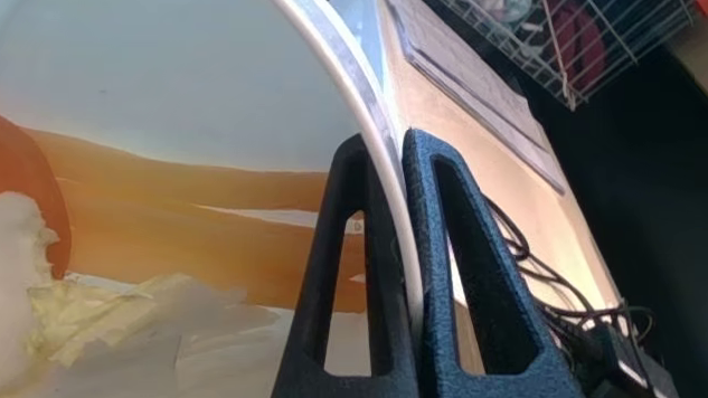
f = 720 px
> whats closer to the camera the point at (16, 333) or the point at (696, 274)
The point at (16, 333)
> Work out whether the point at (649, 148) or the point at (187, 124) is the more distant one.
The point at (649, 148)
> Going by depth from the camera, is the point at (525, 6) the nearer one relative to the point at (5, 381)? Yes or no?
No
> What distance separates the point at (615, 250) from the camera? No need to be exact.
940 mm
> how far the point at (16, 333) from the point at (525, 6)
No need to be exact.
872 mm
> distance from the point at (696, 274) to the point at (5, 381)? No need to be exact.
842 mm
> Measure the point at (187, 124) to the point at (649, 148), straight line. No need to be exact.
913 mm
